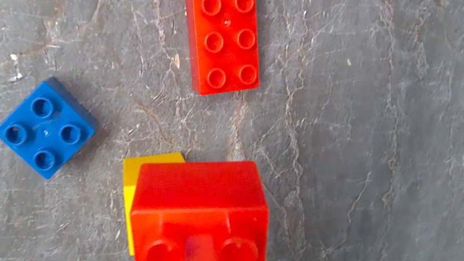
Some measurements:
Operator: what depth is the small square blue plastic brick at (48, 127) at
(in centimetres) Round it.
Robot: approx. 16 centimetres
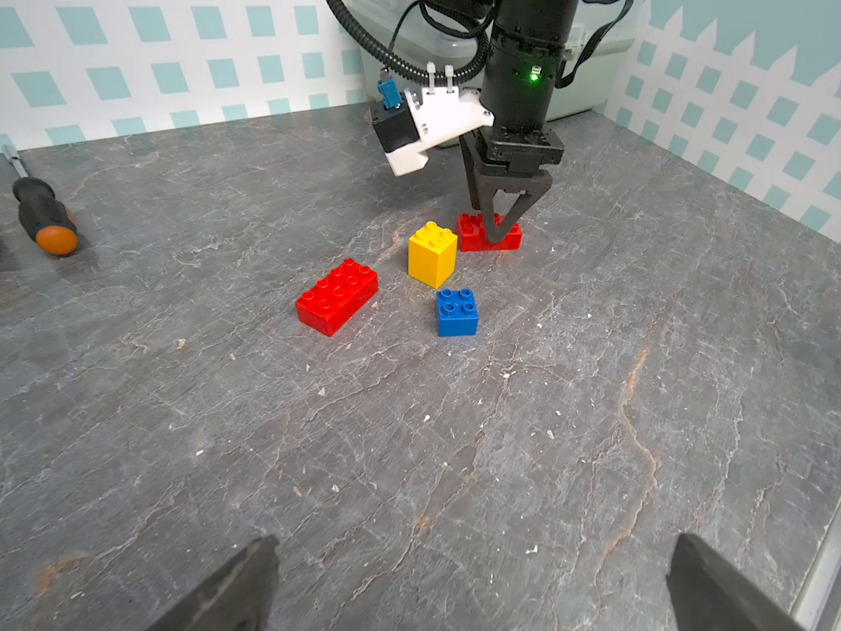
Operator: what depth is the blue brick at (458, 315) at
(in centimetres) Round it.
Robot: approx. 32 centimetres
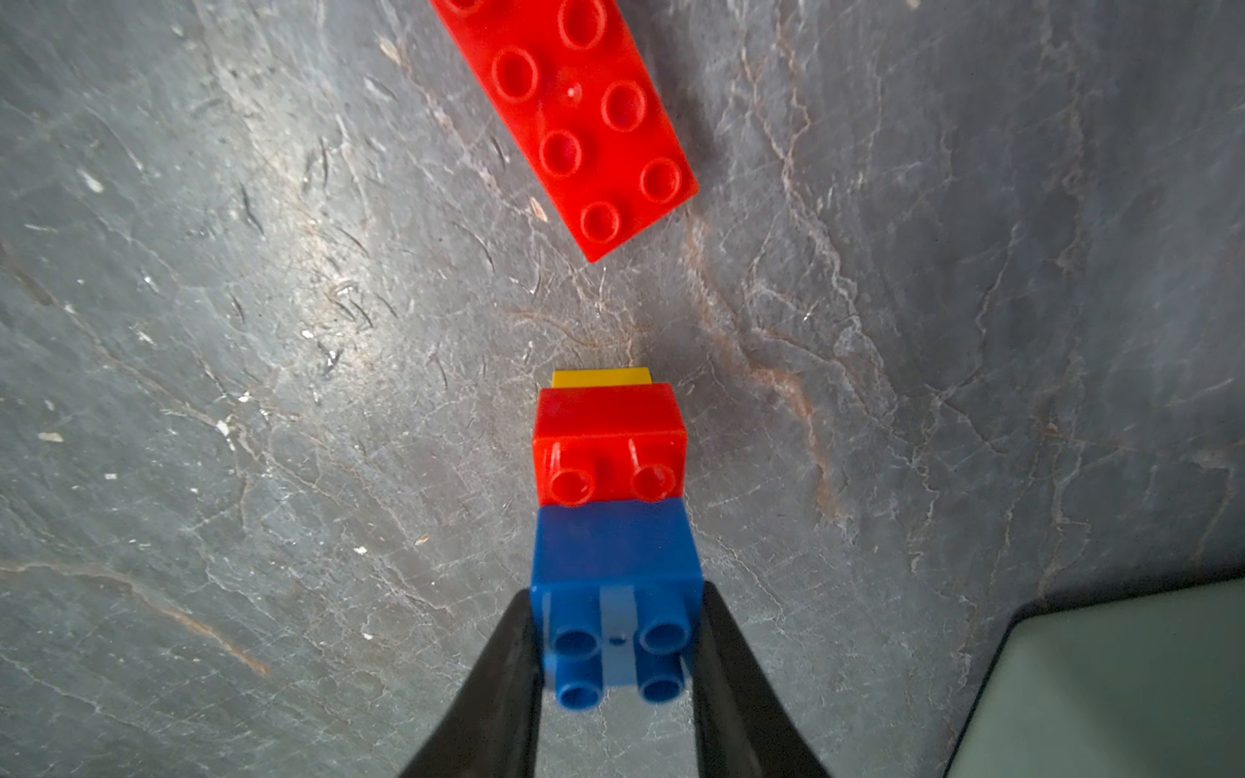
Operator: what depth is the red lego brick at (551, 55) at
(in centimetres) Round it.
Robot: approx. 9 centimetres
